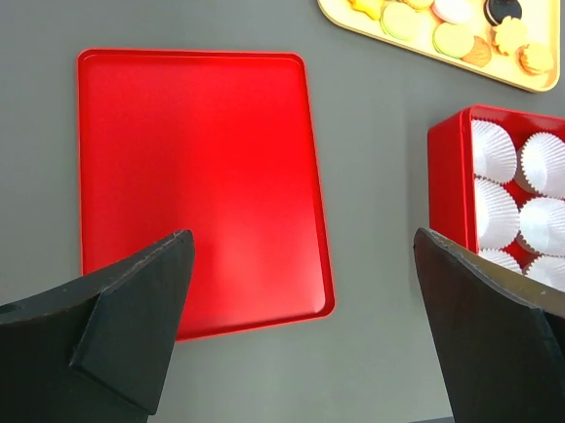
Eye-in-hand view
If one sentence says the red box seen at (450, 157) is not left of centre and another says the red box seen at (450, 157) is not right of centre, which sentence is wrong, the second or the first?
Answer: the second
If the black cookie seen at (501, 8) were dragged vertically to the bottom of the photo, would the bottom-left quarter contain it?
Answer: no
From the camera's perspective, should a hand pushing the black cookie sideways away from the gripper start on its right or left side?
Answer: left
